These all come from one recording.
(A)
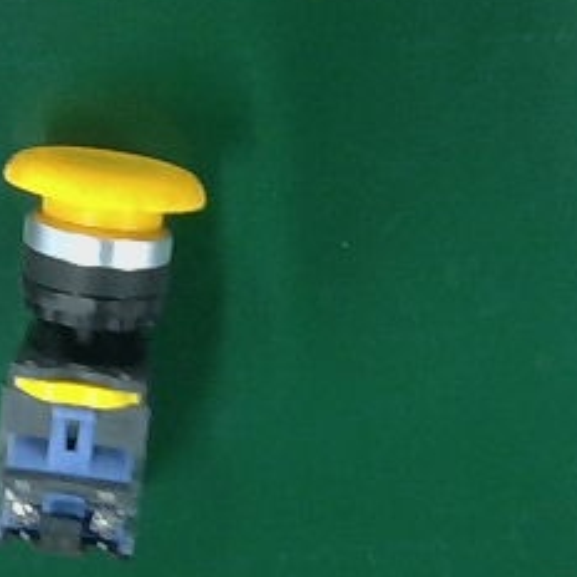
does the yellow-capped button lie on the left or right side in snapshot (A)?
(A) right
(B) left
B
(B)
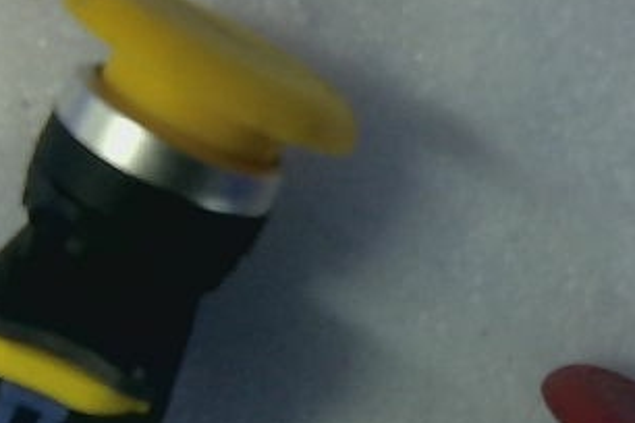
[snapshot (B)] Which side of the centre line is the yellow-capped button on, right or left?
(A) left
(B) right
A
